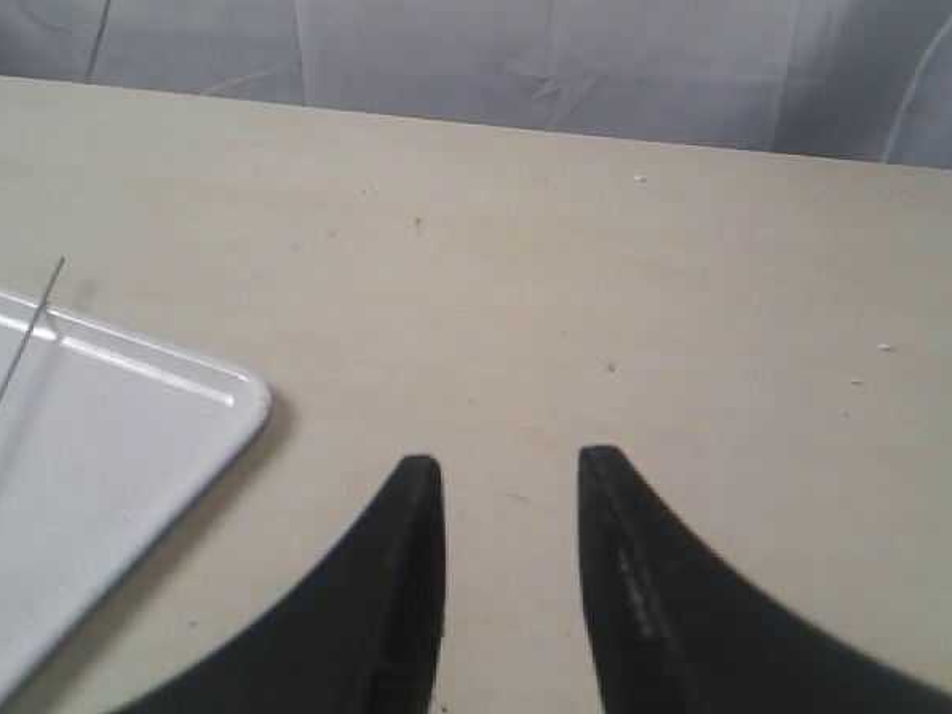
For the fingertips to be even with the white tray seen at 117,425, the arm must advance 21.8 cm.
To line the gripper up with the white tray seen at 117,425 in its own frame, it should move 17.4 cm to the left and 10.6 cm down.
